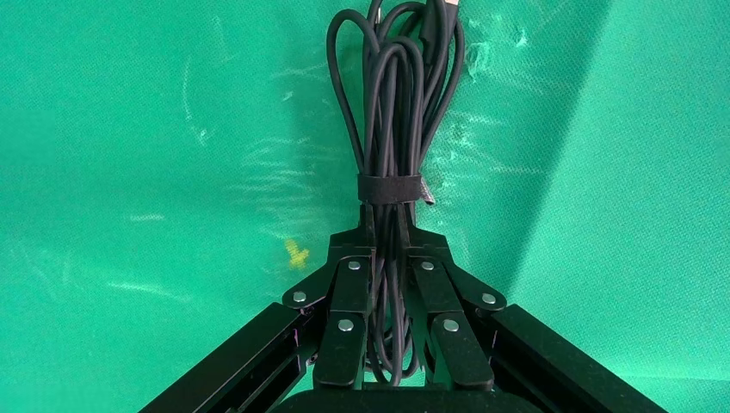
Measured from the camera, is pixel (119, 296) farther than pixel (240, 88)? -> Yes.
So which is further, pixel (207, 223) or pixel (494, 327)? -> Pixel (207, 223).
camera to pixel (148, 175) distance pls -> 19.4 centimeters.
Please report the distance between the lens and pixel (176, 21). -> 17.6 centimeters.
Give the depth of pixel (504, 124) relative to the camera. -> 17.0 centimeters.
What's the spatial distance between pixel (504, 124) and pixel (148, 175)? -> 17.9 centimeters.
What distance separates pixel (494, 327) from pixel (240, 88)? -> 15.3 centimeters.
